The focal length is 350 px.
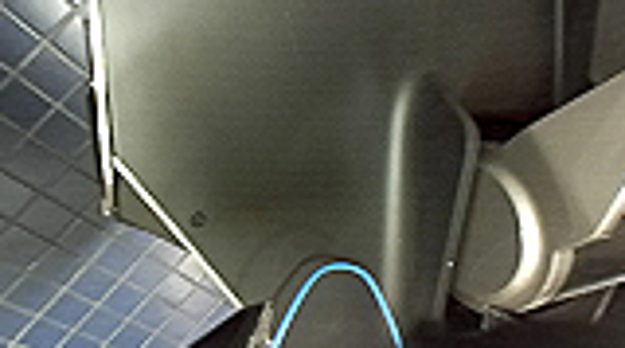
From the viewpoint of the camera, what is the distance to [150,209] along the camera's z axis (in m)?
0.209

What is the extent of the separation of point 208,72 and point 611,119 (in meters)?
0.216

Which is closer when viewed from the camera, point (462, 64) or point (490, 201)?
point (490, 201)

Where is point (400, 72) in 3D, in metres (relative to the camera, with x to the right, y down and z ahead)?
(0.062, -0.072, 0.251)

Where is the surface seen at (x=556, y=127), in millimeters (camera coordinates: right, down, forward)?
(140, -27, 203)

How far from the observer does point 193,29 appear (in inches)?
7.74

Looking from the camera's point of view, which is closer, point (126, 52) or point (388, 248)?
point (126, 52)

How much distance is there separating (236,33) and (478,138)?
168 millimetres

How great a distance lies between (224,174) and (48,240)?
40.6cm

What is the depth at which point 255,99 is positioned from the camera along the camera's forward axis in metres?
0.216

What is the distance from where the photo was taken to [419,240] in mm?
264

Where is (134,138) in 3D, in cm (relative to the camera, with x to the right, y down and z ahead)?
(-9.8, -1.9, 19.2)

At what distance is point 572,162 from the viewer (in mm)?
196

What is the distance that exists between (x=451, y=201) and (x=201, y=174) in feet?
0.554

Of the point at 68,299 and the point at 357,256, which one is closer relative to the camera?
the point at 357,256

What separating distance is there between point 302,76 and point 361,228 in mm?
116

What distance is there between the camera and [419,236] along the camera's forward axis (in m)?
0.263

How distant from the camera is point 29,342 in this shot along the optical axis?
497mm

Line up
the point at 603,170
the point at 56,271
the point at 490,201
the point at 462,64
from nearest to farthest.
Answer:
the point at 603,170 → the point at 490,201 → the point at 462,64 → the point at 56,271

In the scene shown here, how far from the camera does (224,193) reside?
21.7 cm

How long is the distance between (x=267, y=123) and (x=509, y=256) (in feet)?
0.576

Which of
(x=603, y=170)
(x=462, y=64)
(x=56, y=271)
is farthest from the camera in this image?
(x=56, y=271)

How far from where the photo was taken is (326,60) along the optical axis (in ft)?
0.752
